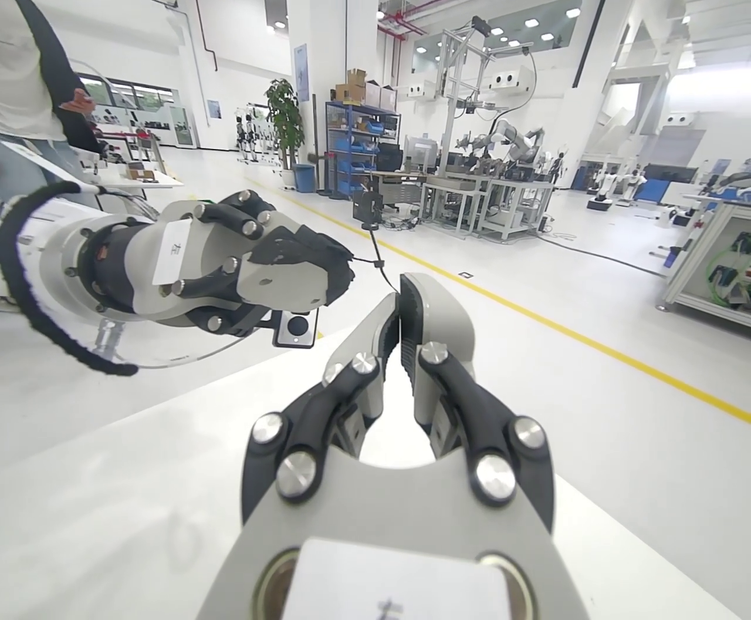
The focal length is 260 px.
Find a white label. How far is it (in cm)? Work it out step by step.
Position in the image: (173, 246)
Edges: (164, 284), (179, 220)
Apparent span = sqrt((179 - 164)**2 + (284 - 220)**2) = 66 px
Actual span ~ 3.7 cm
Depth = focal length * actual span / apparent span = 260 * 3.7 / 66 = 14.6 cm
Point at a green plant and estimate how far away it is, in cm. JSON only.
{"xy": [285, 117], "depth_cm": 461.5}
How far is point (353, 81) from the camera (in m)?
4.347
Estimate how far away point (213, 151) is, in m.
6.042
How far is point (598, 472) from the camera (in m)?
1.039
